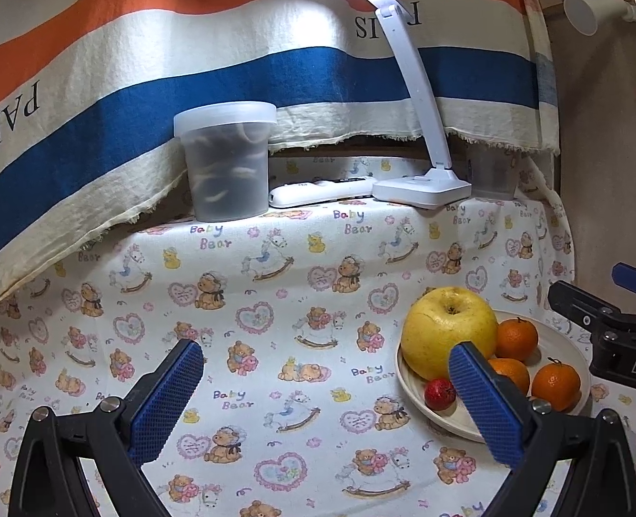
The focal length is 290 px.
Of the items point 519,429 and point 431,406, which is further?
point 431,406

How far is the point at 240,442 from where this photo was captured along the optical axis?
18.5 cm

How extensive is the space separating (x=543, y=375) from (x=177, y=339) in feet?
1.079

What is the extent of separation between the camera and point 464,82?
0.255 m

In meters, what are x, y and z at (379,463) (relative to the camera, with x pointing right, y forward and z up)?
(0.042, 0.162, -0.141)

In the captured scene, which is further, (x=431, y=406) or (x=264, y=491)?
(x=431, y=406)

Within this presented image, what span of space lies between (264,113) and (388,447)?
0.954 feet

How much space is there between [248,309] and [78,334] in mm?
194

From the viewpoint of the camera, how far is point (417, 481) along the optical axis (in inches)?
5.61

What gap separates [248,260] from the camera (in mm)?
253

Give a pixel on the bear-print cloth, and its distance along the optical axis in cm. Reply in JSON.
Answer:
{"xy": [278, 301], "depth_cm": 27.3}

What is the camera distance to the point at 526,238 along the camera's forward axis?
1.077 ft

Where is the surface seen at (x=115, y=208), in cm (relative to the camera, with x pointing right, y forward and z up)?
(-17.3, 20.3, 4.2)

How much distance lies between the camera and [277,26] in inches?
9.39

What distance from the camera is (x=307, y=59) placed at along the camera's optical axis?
0.827ft

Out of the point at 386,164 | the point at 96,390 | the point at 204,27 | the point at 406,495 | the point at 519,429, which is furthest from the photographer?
the point at 386,164

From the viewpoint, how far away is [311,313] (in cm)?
28.2

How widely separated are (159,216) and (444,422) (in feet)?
1.042
